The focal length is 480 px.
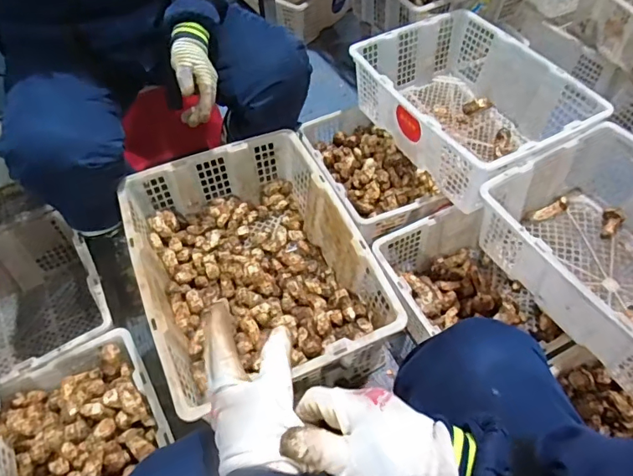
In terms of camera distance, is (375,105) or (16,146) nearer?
(16,146)

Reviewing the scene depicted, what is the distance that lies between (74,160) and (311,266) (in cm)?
45.0

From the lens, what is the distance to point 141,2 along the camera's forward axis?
2.842 ft

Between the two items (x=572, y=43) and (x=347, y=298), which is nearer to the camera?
(x=347, y=298)

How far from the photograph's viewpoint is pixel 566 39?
1423 millimetres

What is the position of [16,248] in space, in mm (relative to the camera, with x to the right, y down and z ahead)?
(-661, 23, 1067)

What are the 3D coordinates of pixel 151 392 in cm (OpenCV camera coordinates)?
(-28.2, 26.5, 83.1)

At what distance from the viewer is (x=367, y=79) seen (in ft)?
3.75

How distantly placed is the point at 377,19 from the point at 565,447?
1.33 metres

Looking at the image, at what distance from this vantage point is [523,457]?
0.35 m

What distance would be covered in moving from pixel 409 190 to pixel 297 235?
30.7 cm

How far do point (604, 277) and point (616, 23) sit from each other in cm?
73.7

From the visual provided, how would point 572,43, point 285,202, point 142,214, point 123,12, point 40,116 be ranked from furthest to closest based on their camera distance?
1. point 572,43
2. point 285,202
3. point 142,214
4. point 123,12
5. point 40,116

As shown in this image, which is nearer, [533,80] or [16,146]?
[16,146]

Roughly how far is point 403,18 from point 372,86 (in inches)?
10.53

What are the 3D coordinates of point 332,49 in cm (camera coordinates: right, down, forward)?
(5.7, -66.0, 170.3)

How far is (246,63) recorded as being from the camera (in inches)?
33.72

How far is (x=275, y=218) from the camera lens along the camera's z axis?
3.351 ft

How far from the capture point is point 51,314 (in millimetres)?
1071

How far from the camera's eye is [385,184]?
1131 mm

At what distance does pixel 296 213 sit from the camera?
40.77 inches

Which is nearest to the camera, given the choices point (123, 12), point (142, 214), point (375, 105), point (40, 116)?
point (40, 116)

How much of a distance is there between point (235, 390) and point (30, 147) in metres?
0.58
